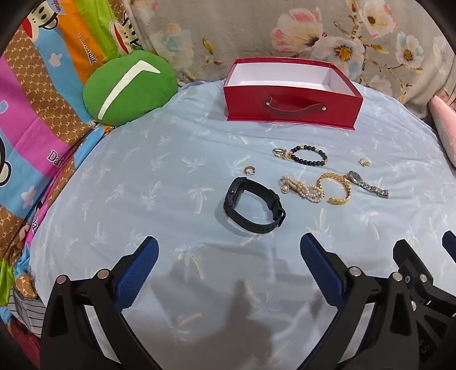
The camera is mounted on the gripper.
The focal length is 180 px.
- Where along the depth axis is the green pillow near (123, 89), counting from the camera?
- 44.7 centimeters.
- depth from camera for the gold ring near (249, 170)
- 28.5 centimeters.
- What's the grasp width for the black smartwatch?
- 7.5 centimeters.
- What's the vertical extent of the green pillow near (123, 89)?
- 20.8 centimeters.
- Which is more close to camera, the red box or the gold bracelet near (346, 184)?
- The gold bracelet.
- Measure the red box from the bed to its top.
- 10.4 centimeters.
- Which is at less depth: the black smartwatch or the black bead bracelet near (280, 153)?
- The black smartwatch.
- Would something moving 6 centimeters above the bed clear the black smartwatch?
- Yep.
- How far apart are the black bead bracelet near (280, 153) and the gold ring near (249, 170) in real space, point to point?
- 6.9 centimeters.
